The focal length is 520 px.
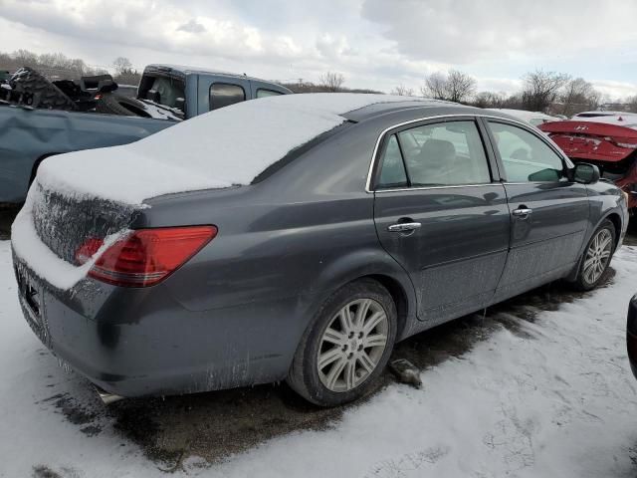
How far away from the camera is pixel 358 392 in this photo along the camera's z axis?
8.90 feet

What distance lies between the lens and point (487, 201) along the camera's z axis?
10.3 ft

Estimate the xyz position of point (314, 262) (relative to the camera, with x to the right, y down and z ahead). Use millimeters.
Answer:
(-20, 104, 2293)

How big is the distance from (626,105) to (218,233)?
77369 mm

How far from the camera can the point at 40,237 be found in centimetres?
244

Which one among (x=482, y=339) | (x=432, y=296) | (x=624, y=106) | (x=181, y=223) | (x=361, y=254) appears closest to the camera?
(x=181, y=223)

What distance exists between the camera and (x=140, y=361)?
199 cm

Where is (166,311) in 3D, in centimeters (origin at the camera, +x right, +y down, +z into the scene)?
(-58, 27, 197)

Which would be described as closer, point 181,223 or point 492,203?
point 181,223

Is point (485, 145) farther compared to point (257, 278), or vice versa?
point (485, 145)

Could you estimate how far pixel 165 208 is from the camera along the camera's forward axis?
1.99m

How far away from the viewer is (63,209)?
2.26 metres

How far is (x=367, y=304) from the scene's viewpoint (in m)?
2.61

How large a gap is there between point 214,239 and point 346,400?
46.5 inches

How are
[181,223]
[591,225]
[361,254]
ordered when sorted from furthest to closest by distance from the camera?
1. [591,225]
2. [361,254]
3. [181,223]

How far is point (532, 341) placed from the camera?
3549mm

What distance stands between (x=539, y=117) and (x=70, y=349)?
643 inches

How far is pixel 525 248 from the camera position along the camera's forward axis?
11.4 feet

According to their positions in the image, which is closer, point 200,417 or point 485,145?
point 200,417

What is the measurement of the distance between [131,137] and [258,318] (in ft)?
12.2

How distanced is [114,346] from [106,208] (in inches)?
21.0

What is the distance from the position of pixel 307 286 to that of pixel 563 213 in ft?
8.01

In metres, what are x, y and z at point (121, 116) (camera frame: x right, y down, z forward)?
(-2.00, -1.25, 5.28)
